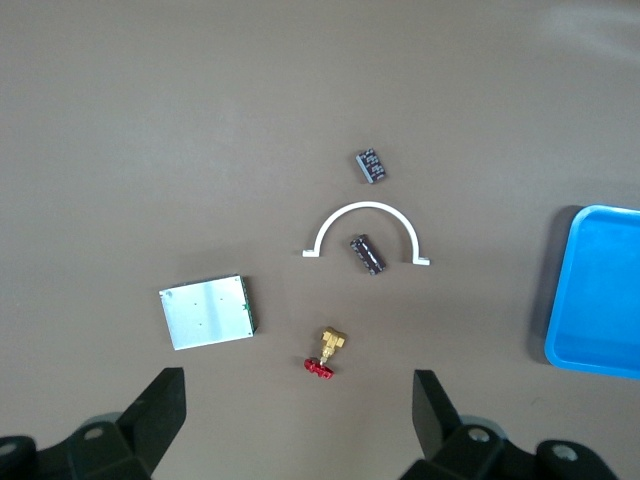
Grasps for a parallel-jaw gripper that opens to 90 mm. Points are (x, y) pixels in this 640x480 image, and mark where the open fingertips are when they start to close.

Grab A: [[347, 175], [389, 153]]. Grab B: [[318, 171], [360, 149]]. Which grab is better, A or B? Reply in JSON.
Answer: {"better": "A", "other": "finger_hits_object"}

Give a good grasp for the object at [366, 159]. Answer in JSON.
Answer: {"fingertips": [[356, 174], [383, 158]]}

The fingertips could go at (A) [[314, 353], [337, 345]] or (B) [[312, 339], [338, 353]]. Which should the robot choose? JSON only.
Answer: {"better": "B", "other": "too_narrow"}

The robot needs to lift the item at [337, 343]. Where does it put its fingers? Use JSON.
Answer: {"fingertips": [[315, 343], [336, 355]]}

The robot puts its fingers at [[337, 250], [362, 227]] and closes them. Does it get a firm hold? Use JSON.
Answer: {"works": false, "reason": "slips"}

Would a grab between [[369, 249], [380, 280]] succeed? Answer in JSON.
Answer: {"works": false, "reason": "finger_hits_object"}

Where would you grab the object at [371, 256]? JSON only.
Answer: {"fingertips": [[356, 263], [380, 246]]}

